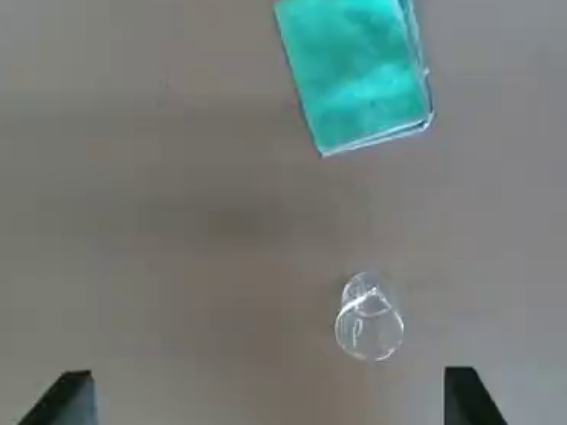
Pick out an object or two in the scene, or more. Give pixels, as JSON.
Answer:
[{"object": "small glass beaker", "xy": [367, 323]}]

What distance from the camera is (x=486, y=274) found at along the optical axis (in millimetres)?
567

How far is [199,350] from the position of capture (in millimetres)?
633

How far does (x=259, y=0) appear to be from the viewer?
0.52 metres

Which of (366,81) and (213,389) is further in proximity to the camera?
(213,389)

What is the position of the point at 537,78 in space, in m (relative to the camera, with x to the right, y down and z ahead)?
(0.226, -0.119, 0.509)

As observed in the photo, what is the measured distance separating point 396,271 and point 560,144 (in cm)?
19.2

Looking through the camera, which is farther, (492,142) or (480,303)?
(480,303)

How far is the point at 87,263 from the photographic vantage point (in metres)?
0.62

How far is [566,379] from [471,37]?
0.35 metres

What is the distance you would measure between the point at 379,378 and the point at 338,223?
0.17m

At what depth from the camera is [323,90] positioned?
52.7cm

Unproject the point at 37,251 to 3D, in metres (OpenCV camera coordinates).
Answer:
(-0.254, 0.039, 0.627)

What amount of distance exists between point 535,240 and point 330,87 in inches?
9.48

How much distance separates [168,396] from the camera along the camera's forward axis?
65.4cm

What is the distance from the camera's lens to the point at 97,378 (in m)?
0.66

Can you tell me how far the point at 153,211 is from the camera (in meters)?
0.60

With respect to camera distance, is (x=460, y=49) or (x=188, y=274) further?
(x=188, y=274)
